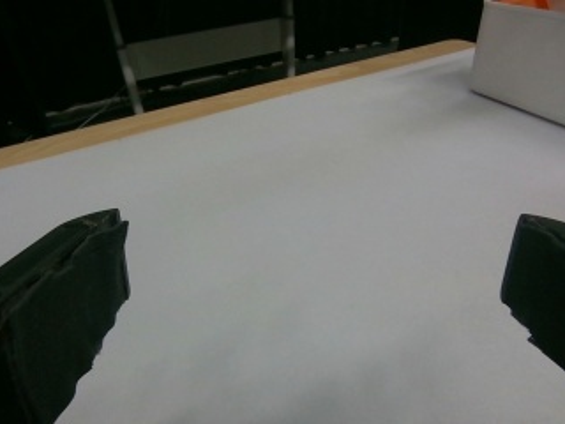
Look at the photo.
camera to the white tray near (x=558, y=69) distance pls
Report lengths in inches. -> 13.7
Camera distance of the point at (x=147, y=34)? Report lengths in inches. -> 68.3
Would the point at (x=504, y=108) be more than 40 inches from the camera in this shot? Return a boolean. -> False
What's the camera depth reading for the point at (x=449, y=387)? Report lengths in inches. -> 6.9
